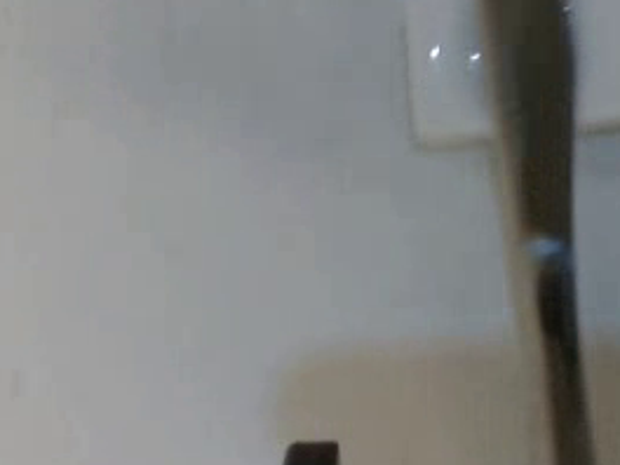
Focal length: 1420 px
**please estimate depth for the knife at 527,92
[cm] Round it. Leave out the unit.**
27

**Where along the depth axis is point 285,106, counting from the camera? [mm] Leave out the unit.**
307

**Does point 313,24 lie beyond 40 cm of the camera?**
no

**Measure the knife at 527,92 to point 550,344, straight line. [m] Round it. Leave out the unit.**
0.05

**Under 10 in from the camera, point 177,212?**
no

